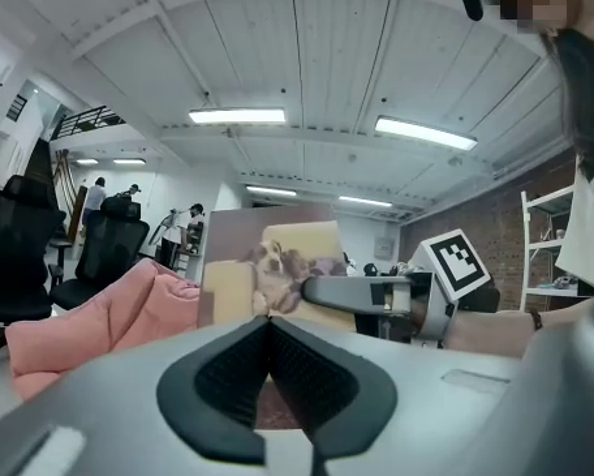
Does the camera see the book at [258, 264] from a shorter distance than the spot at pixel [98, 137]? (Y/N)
Y
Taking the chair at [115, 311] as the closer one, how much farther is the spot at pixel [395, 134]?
Around 79.5 inches, I think.
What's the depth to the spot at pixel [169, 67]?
I'd say 62.2 inches.
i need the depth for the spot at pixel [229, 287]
I'd say 7.7 inches.
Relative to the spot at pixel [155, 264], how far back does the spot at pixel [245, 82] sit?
Something like 41.9 inches.
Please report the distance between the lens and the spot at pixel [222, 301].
Approximately 7.4 inches.
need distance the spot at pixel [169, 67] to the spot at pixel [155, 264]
Roughly 97.3 inches in a straight line.
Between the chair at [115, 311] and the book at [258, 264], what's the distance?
Close to 34.2 inches.
